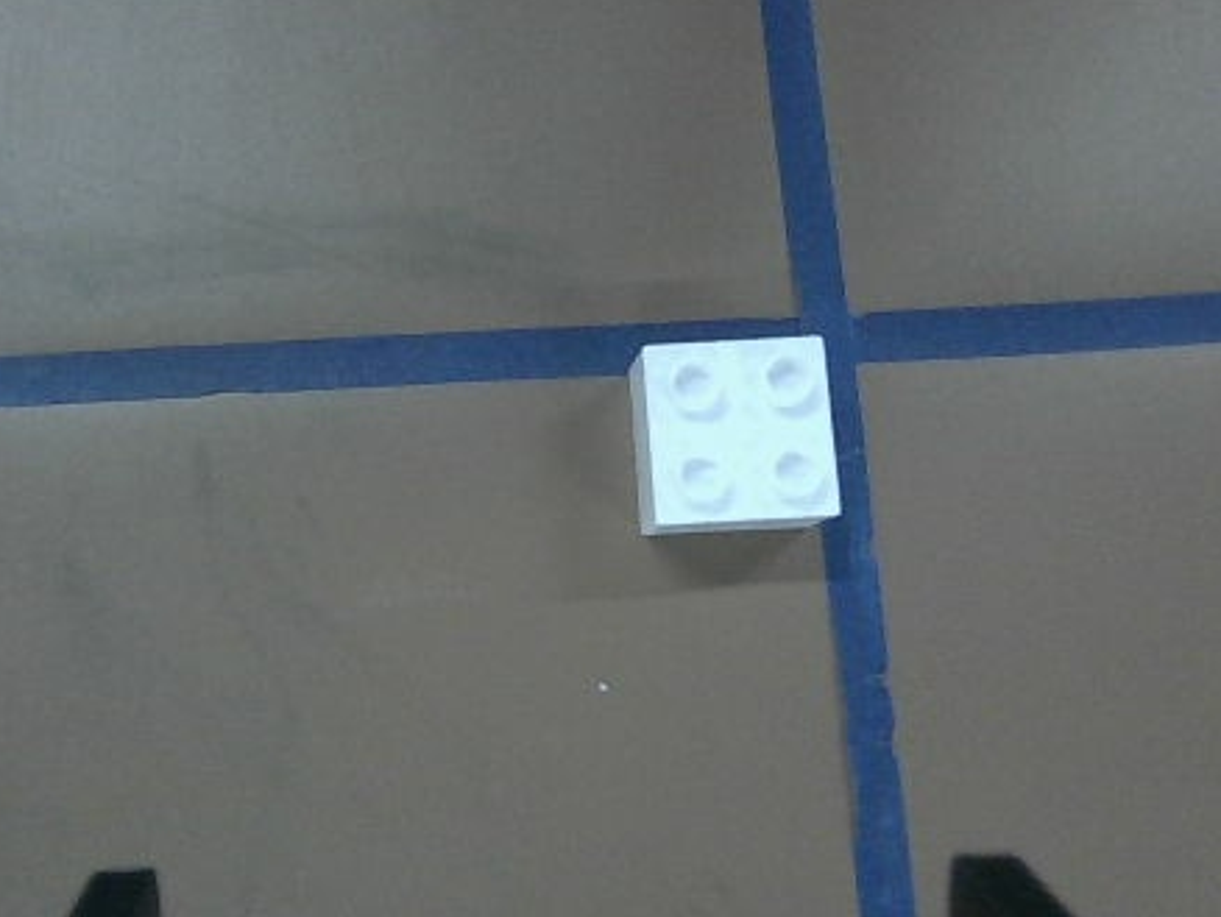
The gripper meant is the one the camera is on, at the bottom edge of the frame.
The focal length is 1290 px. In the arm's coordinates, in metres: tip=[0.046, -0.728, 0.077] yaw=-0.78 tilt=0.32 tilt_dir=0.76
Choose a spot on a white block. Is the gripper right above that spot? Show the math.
White block: at (734, 441)
Going straight down, the gripper lands at: (520, 849)
Gap right in the image ≈ 0.037 m
Gap up in the image ≈ 0.068 m
Image right, in the arm's axes = (cos(yaw), sin(yaw)) = (cos(-0.78), sin(-0.78)) = (0.711, -0.703)
Image up, in the arm's axes = (-sin(yaw), cos(yaw)) = (0.703, 0.711)
Move = gap right × image right + gap up × image up = 0.037 × (0.711, -0.703) + 0.068 × (0.703, 0.711) = (0.074, 0.022) m
New position = tip + move = (0.046, -0.728) + (0.074, 0.022) = (0.120, -0.706) m
Length of the move = √(0.074² + 0.022²) = 0.077 m
Lined up (within 0.02 m)? 0.077 ≥ 0.02, so no
